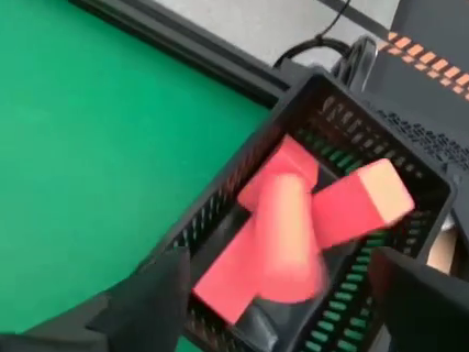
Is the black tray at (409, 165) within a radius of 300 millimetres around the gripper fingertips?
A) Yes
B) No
A) Yes
